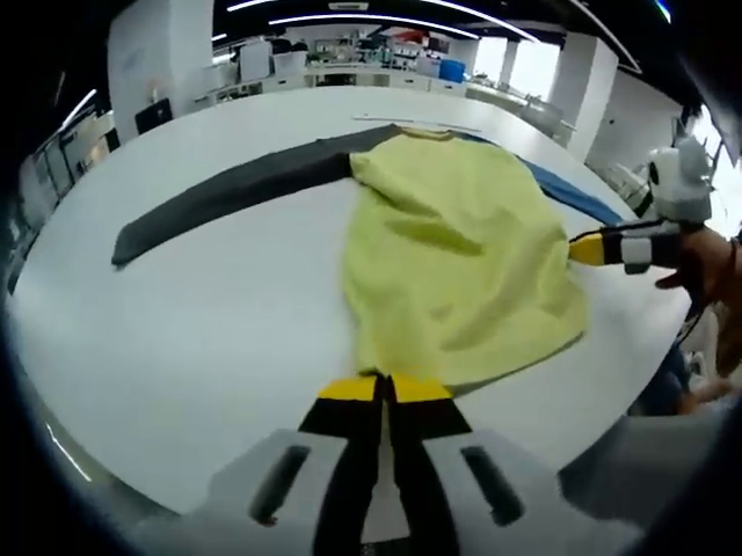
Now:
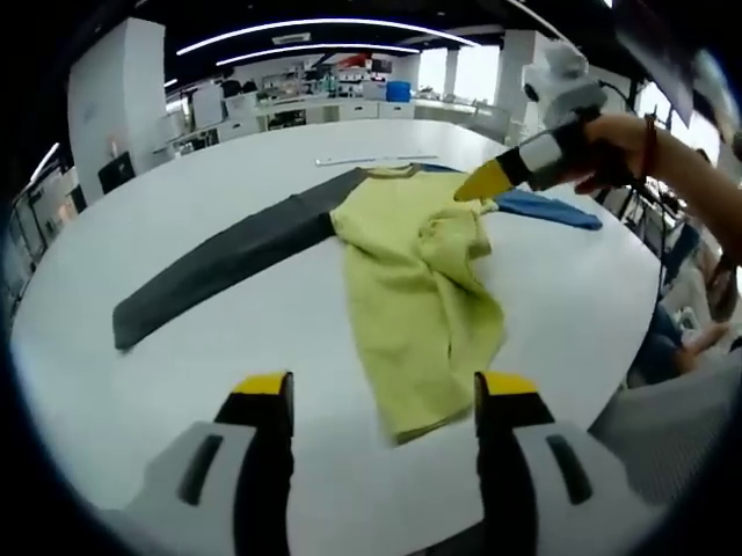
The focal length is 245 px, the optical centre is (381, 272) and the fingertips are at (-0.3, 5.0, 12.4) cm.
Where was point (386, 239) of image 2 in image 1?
[408, 187]
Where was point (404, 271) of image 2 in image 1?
[419, 220]
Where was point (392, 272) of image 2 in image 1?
[406, 219]
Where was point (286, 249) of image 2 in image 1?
[298, 184]
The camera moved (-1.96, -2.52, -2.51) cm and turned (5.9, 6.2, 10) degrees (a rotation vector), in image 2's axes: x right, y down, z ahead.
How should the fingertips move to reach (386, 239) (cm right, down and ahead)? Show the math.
In image 1: (408, 187)
Lens distortion: too large to triangulate
Depth by eye: about 27.0 cm
Right of the camera = (x - centre x) * depth / focal length = (386 - 381) * 27.0 / 245 = 0.6 cm
Down from the camera = (y - centre y) * depth / focal length = (239 - 272) * 27.0 / 245 = -3.6 cm
From the fingertips = (right, down, depth) - fingertips = (0.6, -3.6, 27.0) - (-0.3, 5.0, 12.4) = (0.9, -8.6, 14.6) cm
Between the fingers? no
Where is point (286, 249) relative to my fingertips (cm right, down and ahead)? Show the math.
In image 1: (298, 184)
Lens distortion: too large to triangulate
Depth by eye: about 26.1 cm
Right of the camera: about -10.7 cm
Down from the camera: about -2.6 cm
From the fingertips = (right, down, depth) - fingertips = (-10.7, -2.6, 26.1) - (-0.3, 5.0, 12.4) = (-10.4, -7.6, 13.7) cm
Between the fingers? no
